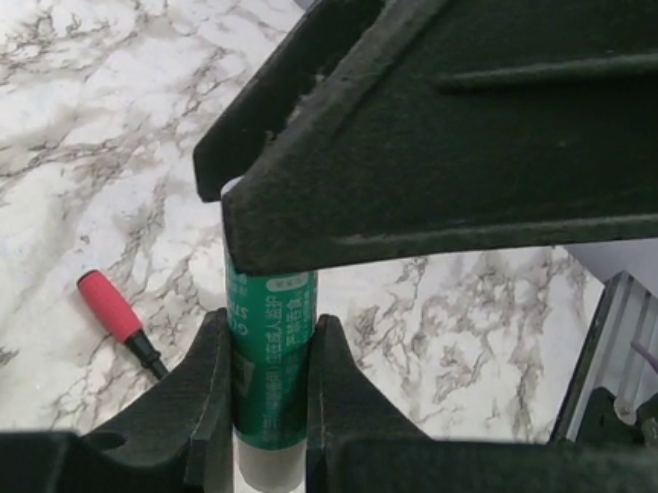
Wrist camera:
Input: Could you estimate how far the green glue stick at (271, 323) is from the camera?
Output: Roughly 11.9 cm.
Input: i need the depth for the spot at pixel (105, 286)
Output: Roughly 42.0 cm from the viewpoint.
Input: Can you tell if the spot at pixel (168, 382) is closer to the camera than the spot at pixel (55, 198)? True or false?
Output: True
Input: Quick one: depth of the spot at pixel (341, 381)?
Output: Depth: 9.9 cm.
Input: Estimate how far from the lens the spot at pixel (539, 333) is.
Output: It's about 65.3 cm away.
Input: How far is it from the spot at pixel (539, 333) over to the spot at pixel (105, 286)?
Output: 45.7 cm or so.
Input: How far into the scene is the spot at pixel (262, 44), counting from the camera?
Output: It's 70.0 cm away.
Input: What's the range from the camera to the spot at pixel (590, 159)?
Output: Depth: 9.0 cm.
